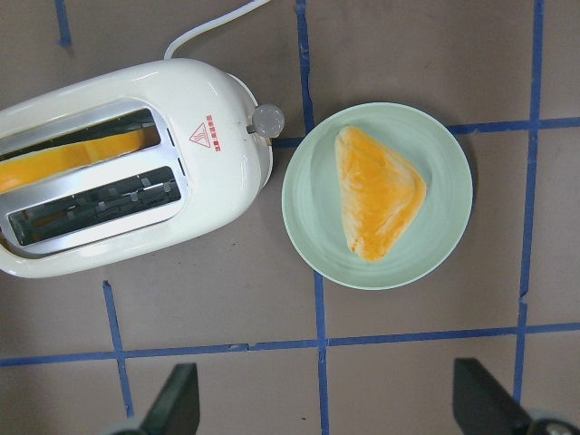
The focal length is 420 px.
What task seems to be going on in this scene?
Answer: The robot or gripper seems to be moving pieces of bread-like food between a toaster and a plate.
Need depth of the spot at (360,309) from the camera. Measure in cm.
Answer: 49.2
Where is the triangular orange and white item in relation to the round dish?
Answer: It is resting on top of the round dish.
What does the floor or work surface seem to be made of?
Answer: Brownish tiles
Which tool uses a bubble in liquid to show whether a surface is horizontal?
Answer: A spirit level
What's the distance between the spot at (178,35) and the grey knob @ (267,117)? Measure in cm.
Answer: 18.7
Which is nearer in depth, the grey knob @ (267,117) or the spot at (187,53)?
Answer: grey knob @ (267,117)
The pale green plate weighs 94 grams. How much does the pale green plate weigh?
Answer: 94 grams
